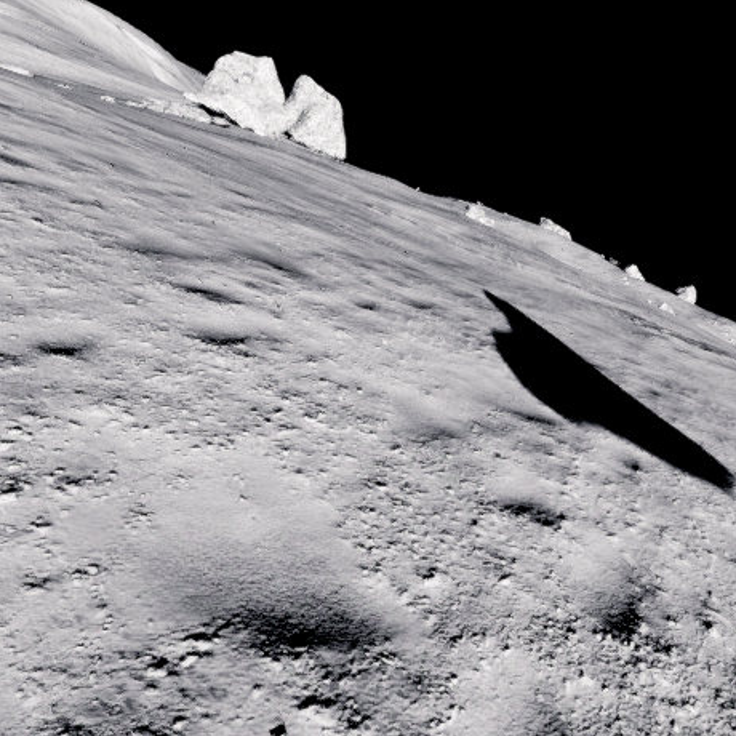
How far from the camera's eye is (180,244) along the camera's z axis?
7.03m

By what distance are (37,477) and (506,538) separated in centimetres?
308

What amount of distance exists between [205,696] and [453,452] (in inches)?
117

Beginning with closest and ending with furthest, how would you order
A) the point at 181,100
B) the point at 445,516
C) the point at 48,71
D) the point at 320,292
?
1. the point at 445,516
2. the point at 320,292
3. the point at 48,71
4. the point at 181,100

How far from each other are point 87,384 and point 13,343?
26.3 inches

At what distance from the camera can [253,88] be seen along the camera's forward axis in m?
41.4

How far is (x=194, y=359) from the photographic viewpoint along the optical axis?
4592 mm

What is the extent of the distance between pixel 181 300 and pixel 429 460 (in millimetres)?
3109

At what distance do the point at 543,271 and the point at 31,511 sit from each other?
18886 millimetres

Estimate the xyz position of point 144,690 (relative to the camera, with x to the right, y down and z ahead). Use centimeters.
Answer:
(-92, 134, 218)

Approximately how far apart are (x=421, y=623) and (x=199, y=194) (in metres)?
8.84

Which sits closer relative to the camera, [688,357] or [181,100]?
[688,357]

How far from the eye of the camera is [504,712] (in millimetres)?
2561

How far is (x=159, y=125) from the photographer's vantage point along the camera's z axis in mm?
15260

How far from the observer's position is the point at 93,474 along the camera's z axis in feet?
10.2

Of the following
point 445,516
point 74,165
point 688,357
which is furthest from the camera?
point 688,357

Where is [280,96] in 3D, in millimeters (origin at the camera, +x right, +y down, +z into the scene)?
(-6945, -22216, 43147)

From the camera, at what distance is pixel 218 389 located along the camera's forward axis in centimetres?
430

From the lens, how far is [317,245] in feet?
31.3

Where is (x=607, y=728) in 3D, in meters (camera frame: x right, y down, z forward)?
(1.31, 1.97, 2.66)

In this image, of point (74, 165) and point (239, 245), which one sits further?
point (74, 165)

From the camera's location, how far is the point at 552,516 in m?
4.32

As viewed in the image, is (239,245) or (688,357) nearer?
(239,245)
